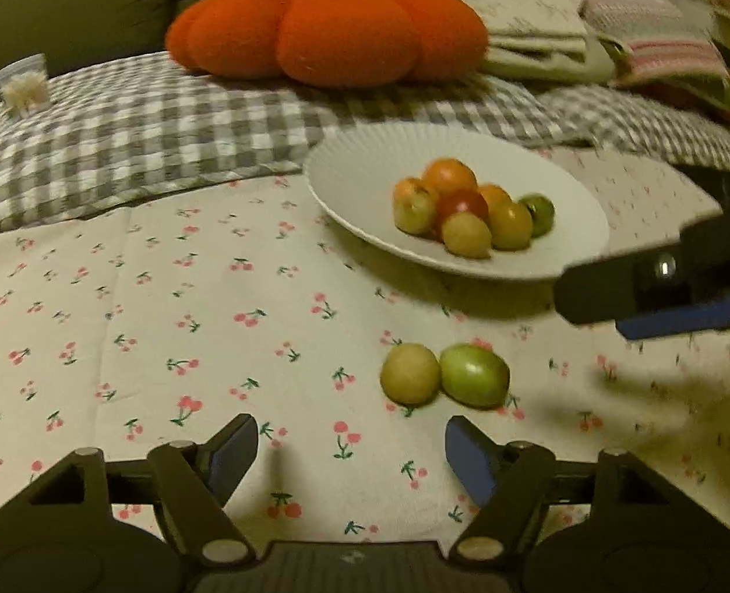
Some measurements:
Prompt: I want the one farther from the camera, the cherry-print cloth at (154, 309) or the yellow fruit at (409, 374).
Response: The cherry-print cloth.

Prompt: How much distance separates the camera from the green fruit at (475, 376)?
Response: About 18.5 cm.

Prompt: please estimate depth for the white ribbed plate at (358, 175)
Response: About 30.8 cm.

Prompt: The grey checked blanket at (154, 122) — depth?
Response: About 32.6 cm.

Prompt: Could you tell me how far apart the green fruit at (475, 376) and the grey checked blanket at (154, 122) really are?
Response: About 33.0 cm.

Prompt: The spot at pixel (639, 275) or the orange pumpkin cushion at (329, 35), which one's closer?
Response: The spot at pixel (639, 275).

